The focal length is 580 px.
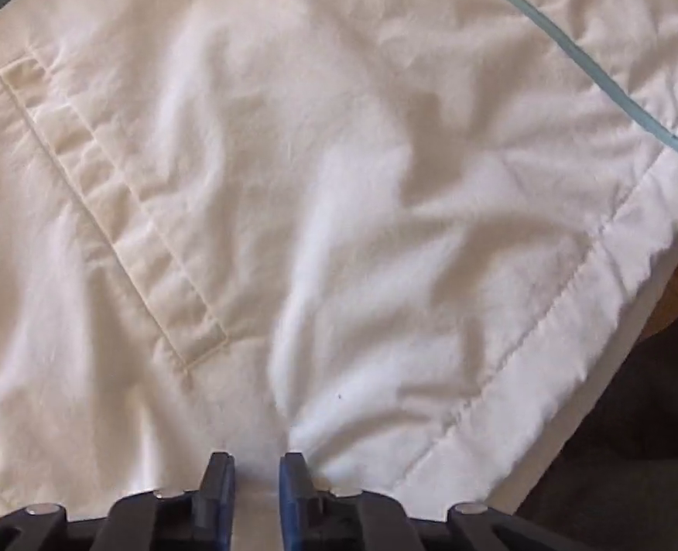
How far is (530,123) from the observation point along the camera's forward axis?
0.185 metres

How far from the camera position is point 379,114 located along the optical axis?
178 mm

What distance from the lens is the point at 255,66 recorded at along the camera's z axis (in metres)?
0.181

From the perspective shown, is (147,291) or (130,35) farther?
(130,35)

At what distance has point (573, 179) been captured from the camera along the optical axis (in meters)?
0.181

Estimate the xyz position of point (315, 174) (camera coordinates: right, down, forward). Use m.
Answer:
(-0.007, -0.030, 0.172)

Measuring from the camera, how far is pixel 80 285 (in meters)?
0.160

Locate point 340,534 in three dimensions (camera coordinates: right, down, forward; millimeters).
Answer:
(1, 45, 94)

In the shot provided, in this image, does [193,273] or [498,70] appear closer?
[193,273]

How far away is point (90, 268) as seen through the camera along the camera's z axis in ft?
0.530

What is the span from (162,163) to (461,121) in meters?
0.097

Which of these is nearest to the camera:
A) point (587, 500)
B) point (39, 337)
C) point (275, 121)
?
point (39, 337)

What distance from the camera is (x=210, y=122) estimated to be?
0.576ft

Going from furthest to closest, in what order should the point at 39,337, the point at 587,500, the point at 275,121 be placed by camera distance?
the point at 587,500, the point at 275,121, the point at 39,337

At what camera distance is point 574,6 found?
0.200 metres

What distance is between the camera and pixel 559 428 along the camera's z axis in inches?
6.50

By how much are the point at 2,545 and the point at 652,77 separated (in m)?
0.249

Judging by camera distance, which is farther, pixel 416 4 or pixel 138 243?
pixel 416 4

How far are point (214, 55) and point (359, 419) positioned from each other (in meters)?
0.127

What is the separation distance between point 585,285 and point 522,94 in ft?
0.225

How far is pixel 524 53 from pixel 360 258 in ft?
0.332

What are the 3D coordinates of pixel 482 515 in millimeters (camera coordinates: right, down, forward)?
(26, 40, 91)

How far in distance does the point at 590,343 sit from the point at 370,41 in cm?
12.1
